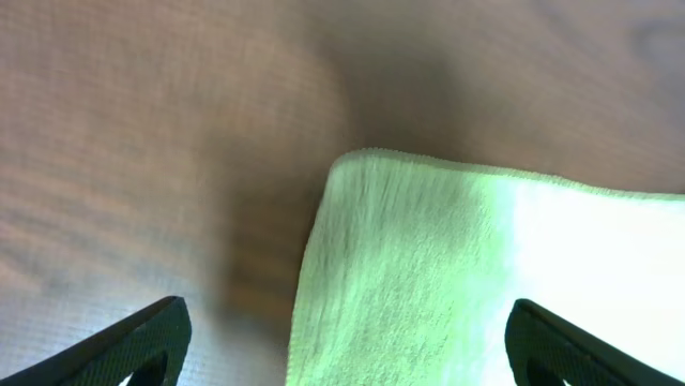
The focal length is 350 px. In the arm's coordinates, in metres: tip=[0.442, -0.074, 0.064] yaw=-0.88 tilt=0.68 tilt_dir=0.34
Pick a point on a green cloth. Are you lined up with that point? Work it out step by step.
Green cloth: pixel (445, 239)
Spot straight below the gripper: (301, 291)
Error right in the picture: about 0.078 m
Error up in the picture: about 0.025 m
Picture right, in the arm's axes = (cos(yaw), sin(yaw)) = (cos(-0.88), sin(-0.88)) = (0.637, -0.771)
Picture up, in the arm's axes = (-sin(yaw), cos(yaw)) = (0.771, 0.637)
Move = error right * picture right + error up * picture up = 0.078 * (0.637, -0.771) + 0.025 * (0.771, 0.637) = (0.069, -0.044) m
Goal = tip + move = (0.442, -0.074) + (0.069, -0.044) = (0.511, -0.118) m
Length of the move = sqrt(0.069^2 + (-0.044)^2) = 0.082 m
Lined up (within 0.02 m)? 0.082 >= 0.02, so no
